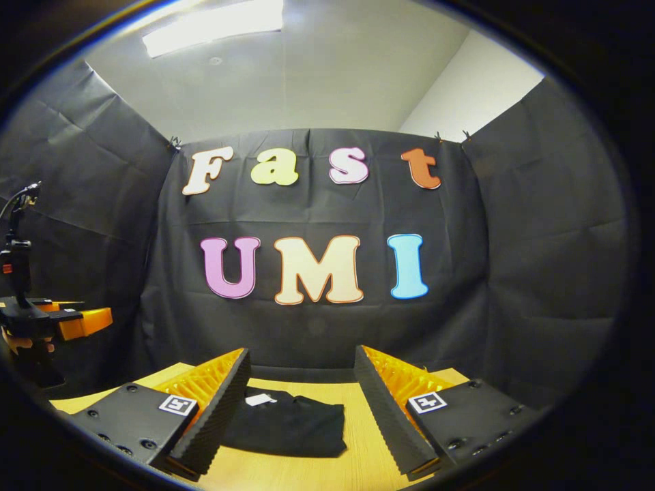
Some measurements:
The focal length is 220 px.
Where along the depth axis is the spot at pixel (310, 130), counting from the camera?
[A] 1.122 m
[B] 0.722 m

[A] 1.122 m

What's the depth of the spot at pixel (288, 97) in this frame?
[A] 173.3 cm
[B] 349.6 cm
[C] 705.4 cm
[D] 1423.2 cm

[A] 173.3 cm

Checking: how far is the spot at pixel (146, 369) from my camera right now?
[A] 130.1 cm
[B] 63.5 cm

[B] 63.5 cm

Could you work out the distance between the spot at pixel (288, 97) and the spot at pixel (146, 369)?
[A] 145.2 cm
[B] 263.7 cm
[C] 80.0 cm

[B] 263.7 cm

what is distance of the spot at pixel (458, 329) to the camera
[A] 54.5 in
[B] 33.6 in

[B] 33.6 in

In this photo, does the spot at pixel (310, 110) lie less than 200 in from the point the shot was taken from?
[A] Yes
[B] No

[A] Yes

